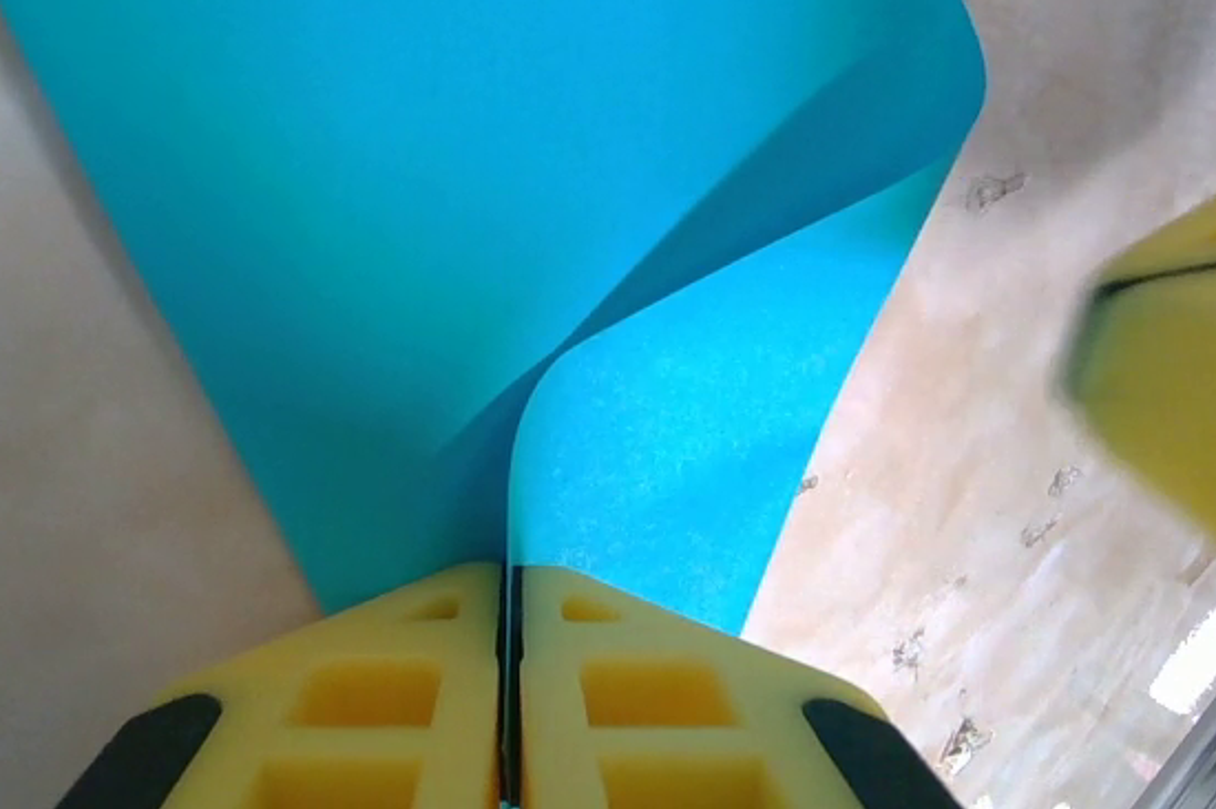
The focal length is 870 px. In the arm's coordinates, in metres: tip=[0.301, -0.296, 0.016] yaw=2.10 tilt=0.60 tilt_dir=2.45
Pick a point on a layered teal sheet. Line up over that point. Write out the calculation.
Layered teal sheet: at (511, 100)
Spot straight below the gripper: (504, 600)
Error right in the image ≈ -0.001 m
Error up in the image ≈ 0.053 m
Image right, in the arm's axes = (cos(yaw), sin(yaw)) = (cos(2.10), sin(2.10)) = (-0.505, 0.863)
Image up, in the arm's axes = (-sin(yaw), cos(yaw)) = (-0.863, -0.505)
Move = error right × image right + error up × image up = -0.001 × (-0.505, 0.863) + 0.053 × (-0.863, -0.505) = (-0.045, -0.028) m
Goal = tip + move = (0.301, -0.296) + (-0.045, -0.028) = (0.256, -0.324) m
Distance to move = √((-0.045)² + (-0.028)²) = 0.053 m
Lined up before the move (within 0.02 m)? 0.053 ≥ 0.02, so no
